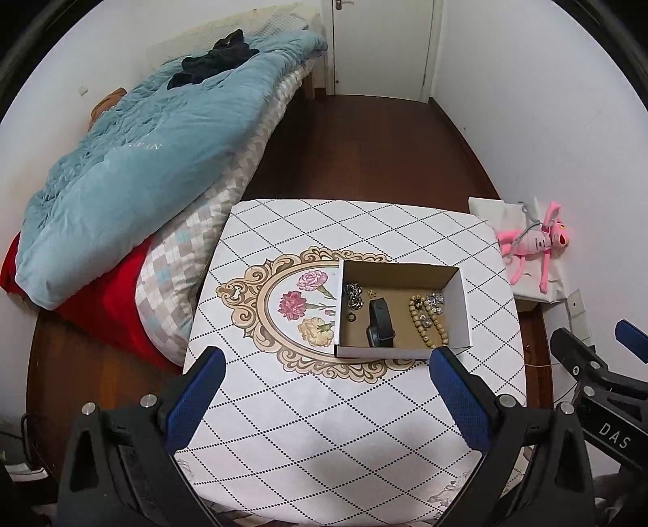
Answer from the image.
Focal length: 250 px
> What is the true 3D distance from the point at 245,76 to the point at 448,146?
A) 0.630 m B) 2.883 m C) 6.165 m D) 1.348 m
D
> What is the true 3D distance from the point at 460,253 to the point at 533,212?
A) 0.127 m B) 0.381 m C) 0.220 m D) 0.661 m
D
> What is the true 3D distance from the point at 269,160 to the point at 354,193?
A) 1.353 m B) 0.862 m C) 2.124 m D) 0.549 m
D
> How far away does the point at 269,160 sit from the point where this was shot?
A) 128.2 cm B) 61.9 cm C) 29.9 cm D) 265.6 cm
A
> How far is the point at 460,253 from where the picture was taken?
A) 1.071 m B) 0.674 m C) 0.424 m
C
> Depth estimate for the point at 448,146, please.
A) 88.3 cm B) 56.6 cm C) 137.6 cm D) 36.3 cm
C
